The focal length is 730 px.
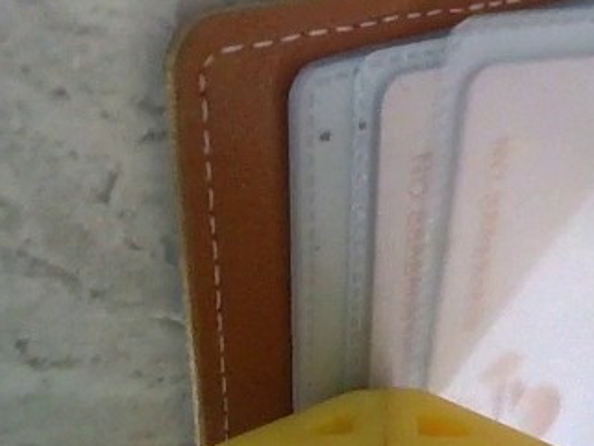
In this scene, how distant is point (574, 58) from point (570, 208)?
0.066ft

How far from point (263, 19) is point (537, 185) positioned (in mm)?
40

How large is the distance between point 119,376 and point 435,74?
46 mm

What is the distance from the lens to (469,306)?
90 mm

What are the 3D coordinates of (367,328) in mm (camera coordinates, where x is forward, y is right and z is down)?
(84, 8, 12)

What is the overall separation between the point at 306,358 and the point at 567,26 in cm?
4.7

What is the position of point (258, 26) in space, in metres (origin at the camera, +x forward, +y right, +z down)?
(0.064, -0.003, -0.017)

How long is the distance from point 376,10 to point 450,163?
1.9 cm

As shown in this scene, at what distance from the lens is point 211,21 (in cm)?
6.2

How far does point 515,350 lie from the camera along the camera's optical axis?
0.098 meters

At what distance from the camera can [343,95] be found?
0.068 m

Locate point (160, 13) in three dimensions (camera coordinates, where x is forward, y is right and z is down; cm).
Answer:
(6.3, -1.2, -1.8)

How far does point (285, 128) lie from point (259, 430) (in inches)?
1.32

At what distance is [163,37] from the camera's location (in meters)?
0.065

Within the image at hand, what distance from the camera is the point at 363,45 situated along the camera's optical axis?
69mm

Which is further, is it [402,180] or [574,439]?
[574,439]

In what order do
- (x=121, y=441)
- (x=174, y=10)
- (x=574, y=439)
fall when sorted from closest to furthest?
(x=174, y=10) < (x=121, y=441) < (x=574, y=439)

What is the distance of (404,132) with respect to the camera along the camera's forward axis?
0.240 ft

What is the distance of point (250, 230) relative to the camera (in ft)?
0.239

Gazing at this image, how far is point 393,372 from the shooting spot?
0.292 feet

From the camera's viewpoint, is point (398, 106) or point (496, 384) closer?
point (398, 106)

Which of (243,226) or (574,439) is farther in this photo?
(574,439)

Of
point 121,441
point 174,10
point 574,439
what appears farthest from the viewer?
point 574,439
